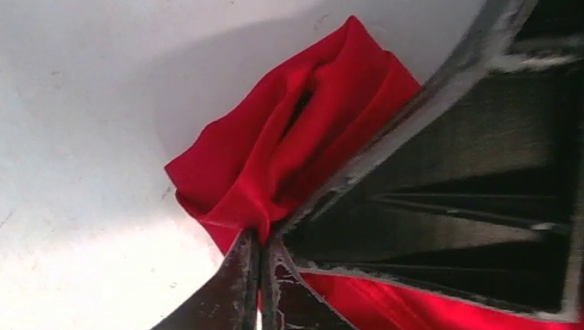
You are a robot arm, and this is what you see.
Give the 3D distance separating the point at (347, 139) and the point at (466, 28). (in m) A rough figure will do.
0.06 m.
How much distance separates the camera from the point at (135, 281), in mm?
170 mm.
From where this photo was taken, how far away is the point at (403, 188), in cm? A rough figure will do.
13 cm.
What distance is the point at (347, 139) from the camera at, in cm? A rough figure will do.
15 cm.
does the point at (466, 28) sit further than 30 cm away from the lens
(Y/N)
N.
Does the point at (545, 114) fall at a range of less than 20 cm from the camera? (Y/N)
Y.
